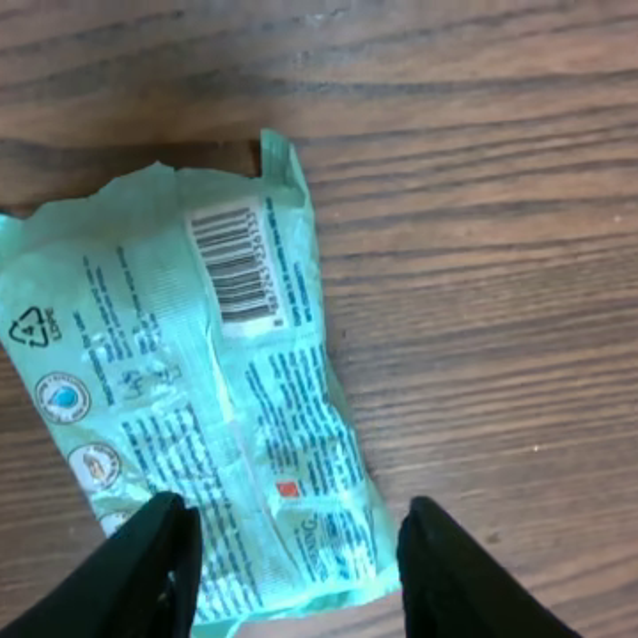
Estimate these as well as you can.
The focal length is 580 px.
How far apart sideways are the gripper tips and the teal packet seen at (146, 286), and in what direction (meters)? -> 0.030m to the left
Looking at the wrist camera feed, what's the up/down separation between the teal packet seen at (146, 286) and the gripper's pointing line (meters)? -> 0.025m up
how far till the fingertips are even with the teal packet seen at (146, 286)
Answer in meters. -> Around 0.041m
